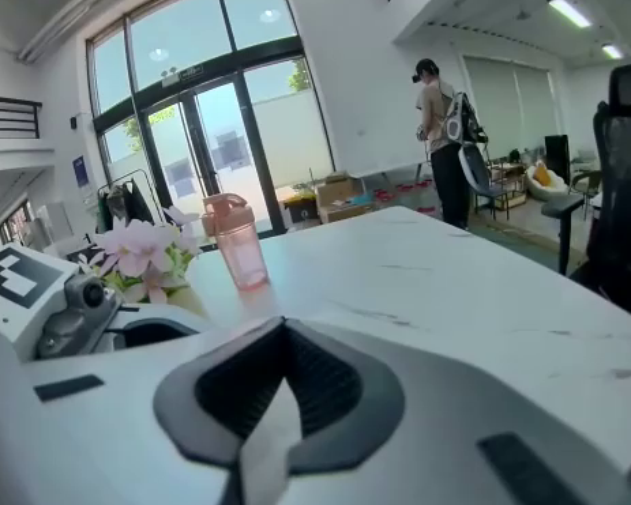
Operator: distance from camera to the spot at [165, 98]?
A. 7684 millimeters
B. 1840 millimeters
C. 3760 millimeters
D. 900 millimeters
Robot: B.
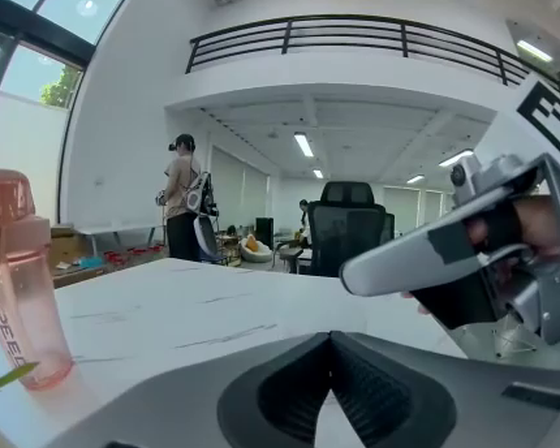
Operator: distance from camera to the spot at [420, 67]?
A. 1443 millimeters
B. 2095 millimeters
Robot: A.
